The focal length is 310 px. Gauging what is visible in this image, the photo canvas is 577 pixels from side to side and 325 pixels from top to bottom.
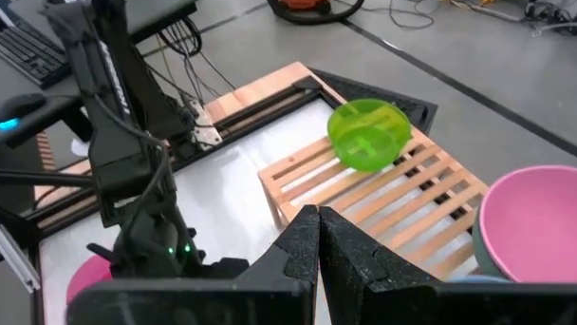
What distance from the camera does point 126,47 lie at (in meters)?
0.471

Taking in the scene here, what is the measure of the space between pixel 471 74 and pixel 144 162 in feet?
8.476

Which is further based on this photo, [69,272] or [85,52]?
[69,272]

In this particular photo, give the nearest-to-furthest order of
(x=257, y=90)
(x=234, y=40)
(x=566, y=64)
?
1. (x=257, y=90)
2. (x=566, y=64)
3. (x=234, y=40)

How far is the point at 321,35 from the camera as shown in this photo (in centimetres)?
291.1

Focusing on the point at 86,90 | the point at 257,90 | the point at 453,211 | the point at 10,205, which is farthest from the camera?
the point at 257,90

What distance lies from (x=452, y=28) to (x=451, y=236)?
295.2cm

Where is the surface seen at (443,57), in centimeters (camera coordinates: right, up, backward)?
(125.5, 84.7, -248.2)

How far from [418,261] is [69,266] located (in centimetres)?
65.6

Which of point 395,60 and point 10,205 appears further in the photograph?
point 395,60

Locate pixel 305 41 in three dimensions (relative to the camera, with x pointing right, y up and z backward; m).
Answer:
(0.155, 1.121, -2.870)

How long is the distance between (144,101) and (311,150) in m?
0.324

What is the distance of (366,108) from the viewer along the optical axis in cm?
49.2

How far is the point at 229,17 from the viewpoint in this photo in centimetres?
330.4

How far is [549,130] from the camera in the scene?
1.884 metres

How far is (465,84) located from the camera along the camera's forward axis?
2.249m

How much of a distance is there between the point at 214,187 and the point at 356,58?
2252 millimetres

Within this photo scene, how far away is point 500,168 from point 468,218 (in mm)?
1651

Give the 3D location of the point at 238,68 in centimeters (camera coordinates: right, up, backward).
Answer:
(-43.1, 80.9, -268.7)

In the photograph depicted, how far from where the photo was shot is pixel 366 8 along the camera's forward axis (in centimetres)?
313.0

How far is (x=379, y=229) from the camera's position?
0.405 meters

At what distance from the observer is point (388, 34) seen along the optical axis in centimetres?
278.8

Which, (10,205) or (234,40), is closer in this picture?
(10,205)
